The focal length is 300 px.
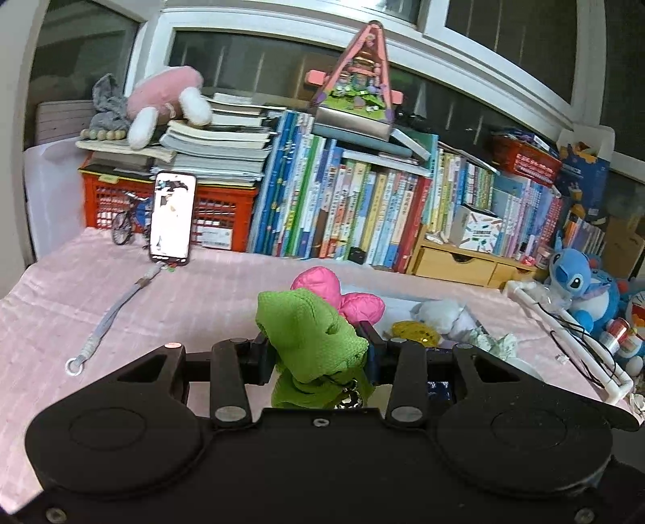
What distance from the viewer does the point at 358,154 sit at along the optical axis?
1.926ft

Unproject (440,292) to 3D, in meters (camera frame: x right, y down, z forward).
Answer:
(0.267, 0.086, 0.631)

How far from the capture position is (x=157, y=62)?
586 mm

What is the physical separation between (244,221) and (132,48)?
567 millimetres

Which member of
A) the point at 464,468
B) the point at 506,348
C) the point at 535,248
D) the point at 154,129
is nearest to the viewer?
the point at 464,468

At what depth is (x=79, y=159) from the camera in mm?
435

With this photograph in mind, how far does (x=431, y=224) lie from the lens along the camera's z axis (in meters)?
0.715

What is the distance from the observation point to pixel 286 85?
74.6cm

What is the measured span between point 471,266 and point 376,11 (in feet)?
2.438

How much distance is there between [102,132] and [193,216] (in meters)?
0.257

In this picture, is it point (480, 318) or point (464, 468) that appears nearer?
point (464, 468)

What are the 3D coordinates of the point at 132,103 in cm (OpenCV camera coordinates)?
(-35.3, -28.3, 43.1)

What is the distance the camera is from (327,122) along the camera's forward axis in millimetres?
567

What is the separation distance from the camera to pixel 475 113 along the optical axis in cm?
81.1

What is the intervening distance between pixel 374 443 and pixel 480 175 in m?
0.780

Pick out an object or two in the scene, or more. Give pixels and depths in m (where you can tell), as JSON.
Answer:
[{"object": "phone", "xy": [171, 217], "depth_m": 0.479}, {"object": "red crate", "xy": [217, 213], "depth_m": 0.550}, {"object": "blue plush", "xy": [581, 286]}, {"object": "lanyard", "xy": [100, 327], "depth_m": 0.299}, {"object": "green knitted soft toy", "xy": [310, 338], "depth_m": 0.114}]

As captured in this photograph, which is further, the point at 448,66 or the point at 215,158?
the point at 448,66

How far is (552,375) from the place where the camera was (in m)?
0.407
